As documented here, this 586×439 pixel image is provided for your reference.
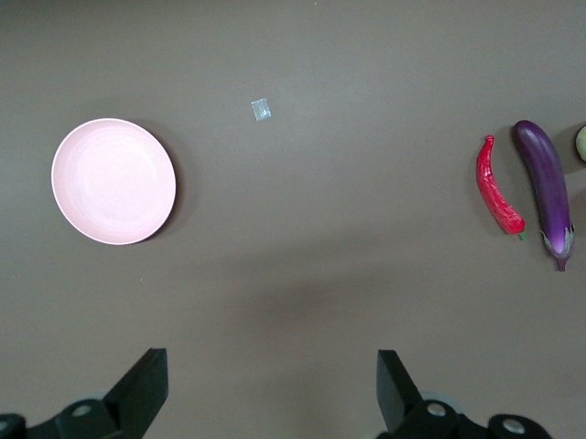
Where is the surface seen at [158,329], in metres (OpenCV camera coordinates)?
(-0.239, 0.185, 0.615)

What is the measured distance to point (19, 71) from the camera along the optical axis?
55.3cm

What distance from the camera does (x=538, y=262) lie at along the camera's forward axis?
577mm

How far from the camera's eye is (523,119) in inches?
21.36

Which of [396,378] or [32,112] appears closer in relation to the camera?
[396,378]

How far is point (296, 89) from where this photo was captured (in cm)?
54.4

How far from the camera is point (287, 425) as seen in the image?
0.64m

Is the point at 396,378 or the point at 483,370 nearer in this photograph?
the point at 396,378

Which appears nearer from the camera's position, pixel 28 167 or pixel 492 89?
pixel 492 89

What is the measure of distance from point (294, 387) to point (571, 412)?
486 mm

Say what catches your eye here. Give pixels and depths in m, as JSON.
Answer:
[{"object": "pink plate", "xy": [113, 180], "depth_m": 0.570}, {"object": "eggplant", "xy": [544, 187], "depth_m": 0.531}, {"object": "chili", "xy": [491, 190], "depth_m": 0.548}]

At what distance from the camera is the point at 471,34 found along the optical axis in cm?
52.5

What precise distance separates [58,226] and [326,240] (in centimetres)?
45.0

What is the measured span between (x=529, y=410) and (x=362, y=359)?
1.016ft

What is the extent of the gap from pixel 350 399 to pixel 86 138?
62.1 cm

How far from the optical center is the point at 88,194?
0.57m

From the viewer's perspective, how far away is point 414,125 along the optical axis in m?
0.55

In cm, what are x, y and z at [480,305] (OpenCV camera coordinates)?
(30.9, 13.8, 59.1)
